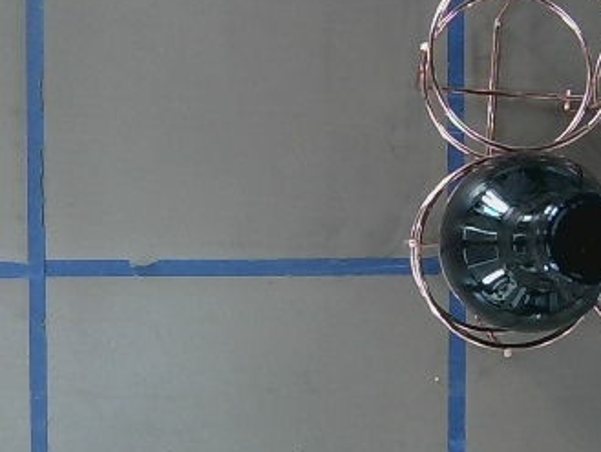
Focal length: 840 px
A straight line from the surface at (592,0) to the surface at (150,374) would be thirty-three centimetres long.
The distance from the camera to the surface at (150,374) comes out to fifty centimetres.
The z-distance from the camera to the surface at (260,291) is forty-nine centimetres.
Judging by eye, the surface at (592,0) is forty-seven centimetres from the camera.
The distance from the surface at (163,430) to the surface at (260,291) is ten centimetres.
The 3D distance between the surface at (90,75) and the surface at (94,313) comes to fourteen centimetres.
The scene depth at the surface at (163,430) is fifty centimetres.
